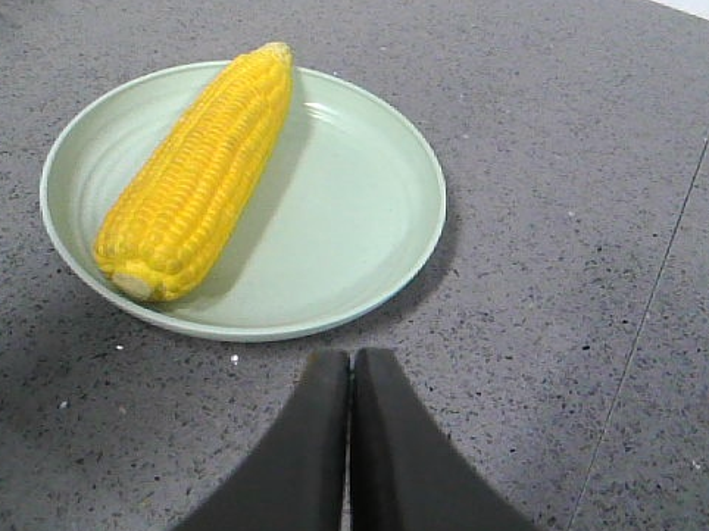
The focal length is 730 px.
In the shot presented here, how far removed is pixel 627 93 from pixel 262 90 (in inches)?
10.31

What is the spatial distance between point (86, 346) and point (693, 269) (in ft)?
1.00

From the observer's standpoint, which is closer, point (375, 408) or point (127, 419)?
point (375, 408)

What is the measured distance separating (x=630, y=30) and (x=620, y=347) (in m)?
0.31

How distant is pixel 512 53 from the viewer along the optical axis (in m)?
0.51

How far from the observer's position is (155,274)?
0.30 metres

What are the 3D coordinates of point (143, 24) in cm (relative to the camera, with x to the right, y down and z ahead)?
(-14.0, -16.1, 47.7)

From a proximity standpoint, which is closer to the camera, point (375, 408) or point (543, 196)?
point (375, 408)

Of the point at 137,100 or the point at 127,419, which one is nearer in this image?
the point at 127,419

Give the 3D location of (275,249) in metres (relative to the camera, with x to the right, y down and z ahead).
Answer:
(-0.038, -0.008, 0.356)

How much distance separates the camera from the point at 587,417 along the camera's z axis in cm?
32.1

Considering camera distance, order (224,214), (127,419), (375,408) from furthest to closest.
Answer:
(224,214) → (127,419) → (375,408)

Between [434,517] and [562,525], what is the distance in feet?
0.79

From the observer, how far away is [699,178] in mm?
437

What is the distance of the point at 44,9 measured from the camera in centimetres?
47.5

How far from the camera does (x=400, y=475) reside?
8.1 cm

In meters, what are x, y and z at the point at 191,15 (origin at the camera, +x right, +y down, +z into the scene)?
(-0.111, -0.171, 0.491)

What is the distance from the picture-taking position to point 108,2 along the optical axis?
489mm

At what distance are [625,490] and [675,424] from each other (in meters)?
0.04

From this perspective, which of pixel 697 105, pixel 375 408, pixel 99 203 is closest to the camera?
pixel 375 408

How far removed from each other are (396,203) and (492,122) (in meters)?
0.11

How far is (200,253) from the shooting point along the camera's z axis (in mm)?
313

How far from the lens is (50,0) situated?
0.48 meters
